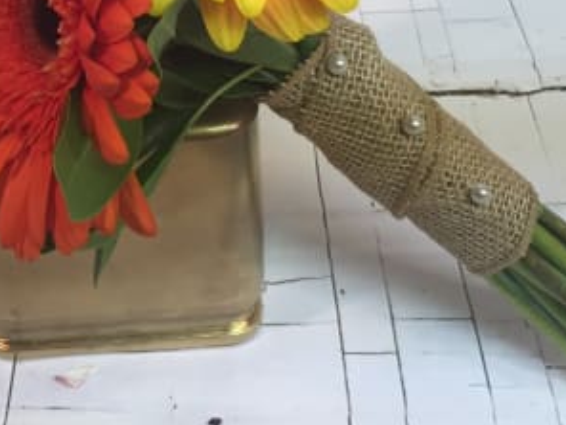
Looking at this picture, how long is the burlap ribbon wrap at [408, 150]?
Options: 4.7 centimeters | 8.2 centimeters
8.2 centimeters
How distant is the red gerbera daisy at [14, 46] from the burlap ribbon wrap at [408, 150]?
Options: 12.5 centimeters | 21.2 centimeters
12.5 centimeters
